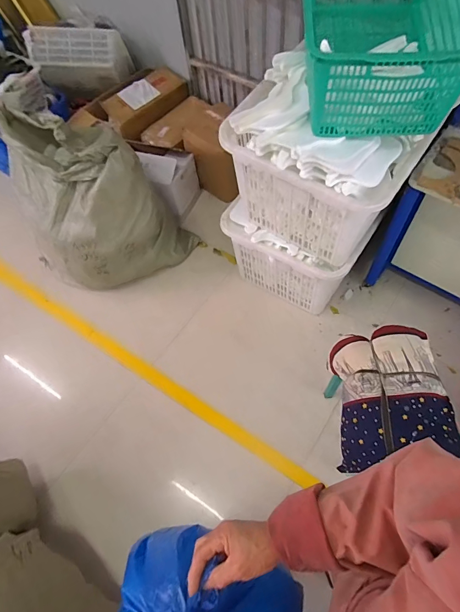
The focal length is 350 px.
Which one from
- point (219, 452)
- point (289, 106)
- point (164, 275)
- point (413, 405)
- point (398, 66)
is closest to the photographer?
point (398, 66)

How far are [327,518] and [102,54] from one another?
245.9cm

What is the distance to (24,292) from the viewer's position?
6.023 ft

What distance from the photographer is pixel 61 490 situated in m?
1.260

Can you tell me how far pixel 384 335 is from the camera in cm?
100.6

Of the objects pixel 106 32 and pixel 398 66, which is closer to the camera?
pixel 398 66

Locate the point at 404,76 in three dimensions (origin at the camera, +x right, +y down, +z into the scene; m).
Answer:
(0.385, -0.493, 0.777)

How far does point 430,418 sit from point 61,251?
1.499 meters

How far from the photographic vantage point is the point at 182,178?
1.800m

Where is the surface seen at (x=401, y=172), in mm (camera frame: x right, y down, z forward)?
(527, -401, 1062)

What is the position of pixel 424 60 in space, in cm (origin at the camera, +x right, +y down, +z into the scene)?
(40.4, -49.9, 73.3)

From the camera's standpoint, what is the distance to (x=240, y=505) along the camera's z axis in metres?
1.289

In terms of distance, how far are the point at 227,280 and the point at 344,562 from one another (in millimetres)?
1479

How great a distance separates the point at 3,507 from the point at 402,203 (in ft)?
5.534

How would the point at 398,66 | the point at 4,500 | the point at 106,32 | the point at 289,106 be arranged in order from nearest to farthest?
the point at 398,66 → the point at 289,106 → the point at 4,500 → the point at 106,32

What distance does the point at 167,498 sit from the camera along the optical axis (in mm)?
1343

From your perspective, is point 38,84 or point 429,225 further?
point 38,84

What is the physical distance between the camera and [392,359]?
0.961m

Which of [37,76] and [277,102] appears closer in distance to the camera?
[277,102]

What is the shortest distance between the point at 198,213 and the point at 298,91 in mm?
1088

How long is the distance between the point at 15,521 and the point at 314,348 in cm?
124.6

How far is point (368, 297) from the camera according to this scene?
1.603m

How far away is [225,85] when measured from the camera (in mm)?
1976
